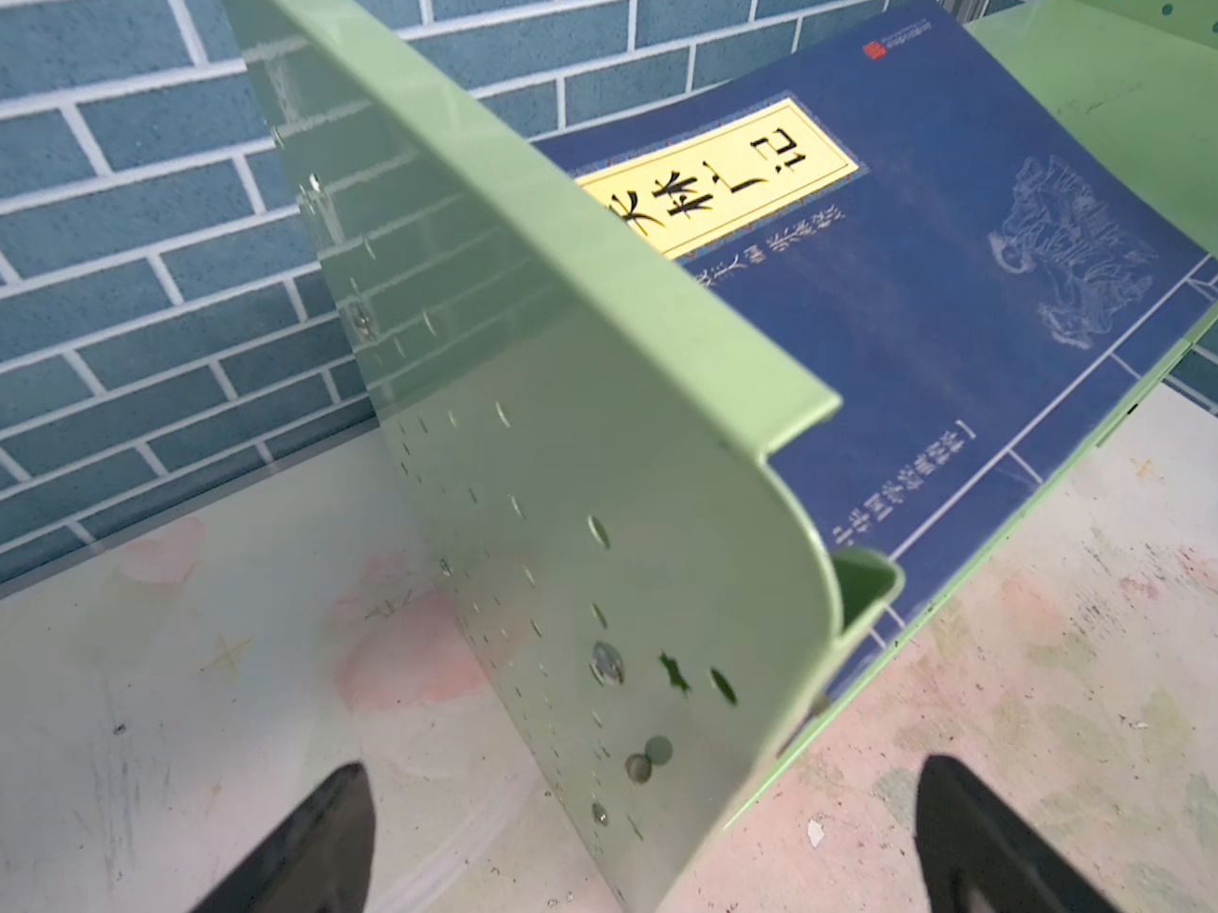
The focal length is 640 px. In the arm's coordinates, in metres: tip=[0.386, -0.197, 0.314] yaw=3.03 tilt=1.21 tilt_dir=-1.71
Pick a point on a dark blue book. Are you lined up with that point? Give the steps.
Dark blue book: at (865, 189)
Spot straight below the gripper: below the image
Gap right in the image ~ 0.059 m
Gap up in the image ~ 0.125 m
Image right, in the arm's axes = (cos(yaw), sin(yaw)) = (cos(3.03), sin(3.03)) = (-0.994, 0.111)
Image up, in the arm's axes = (-sin(yaw), cos(yaw)) = (-0.111, -0.994)
Move = gap right * image right + gap up * image up = 0.059 * (-0.994, 0.111) + 0.125 * (-0.111, -0.994) = (-0.073, -0.118) m
Target = tip + move = (0.386, -0.197) + (-0.073, -0.118) = (0.313, -0.315) m
Distance to move = sqrt((-0.073)**2 + (-0.118)**2) = 0.139 m
Lined up (within 0.02 m)? 0.139 >= 0.02, so no
